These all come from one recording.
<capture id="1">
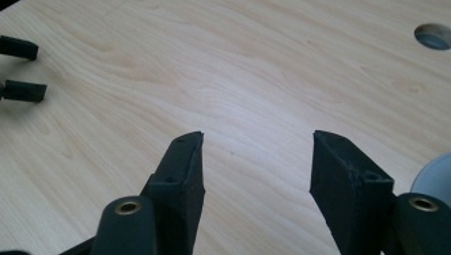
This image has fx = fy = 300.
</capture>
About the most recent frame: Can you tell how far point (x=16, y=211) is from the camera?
Point (x=16, y=211) sits 29.1 cm from the camera.
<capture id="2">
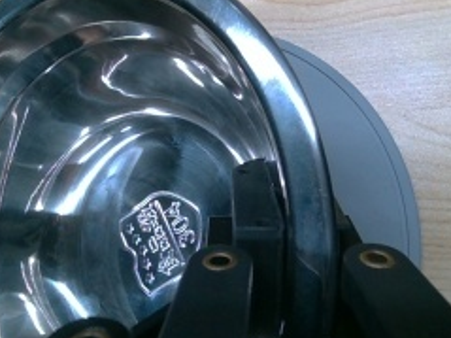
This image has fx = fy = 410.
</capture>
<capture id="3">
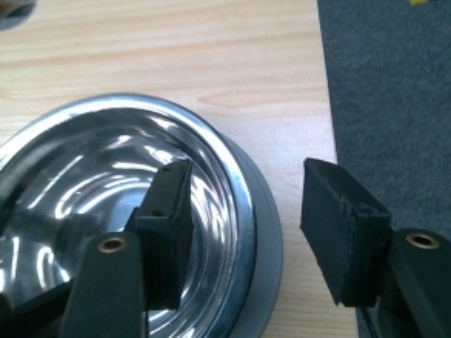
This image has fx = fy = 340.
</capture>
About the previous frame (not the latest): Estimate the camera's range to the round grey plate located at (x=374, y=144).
The distance between the lens and the round grey plate located at (x=374, y=144) is 13.6 cm.
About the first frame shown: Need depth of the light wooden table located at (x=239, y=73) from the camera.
From where the picture was taken, the light wooden table located at (x=239, y=73) is about 35.6 cm away.
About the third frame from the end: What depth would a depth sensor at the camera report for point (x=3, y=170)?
Looking through the camera, point (x=3, y=170) is about 31.8 cm away.
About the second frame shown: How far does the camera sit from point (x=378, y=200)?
Along the camera's viewing axis, point (x=378, y=200) is 13.1 cm out.
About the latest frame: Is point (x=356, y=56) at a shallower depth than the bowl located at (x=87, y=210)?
no
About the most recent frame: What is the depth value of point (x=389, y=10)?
The camera's distance to point (x=389, y=10) comes out to 108.2 cm.
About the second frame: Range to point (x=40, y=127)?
Point (x=40, y=127) is at a depth of 16.6 cm.
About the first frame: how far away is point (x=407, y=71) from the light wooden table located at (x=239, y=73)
A string stretched from the light wooden table located at (x=239, y=73) to point (x=407, y=71) would measure 19.4 cm.
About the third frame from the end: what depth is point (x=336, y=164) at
The range from the camera to point (x=336, y=164) is 8.1 cm.
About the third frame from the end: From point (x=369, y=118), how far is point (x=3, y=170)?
A string stretched from point (x=369, y=118) to point (x=3, y=170) would measure 39.0 cm.
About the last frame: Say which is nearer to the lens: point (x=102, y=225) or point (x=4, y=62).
Of point (x=102, y=225) and point (x=4, y=62), the one in front from the camera's view is point (x=102, y=225).
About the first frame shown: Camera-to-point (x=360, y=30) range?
Point (x=360, y=30) sits 37.4 cm from the camera.
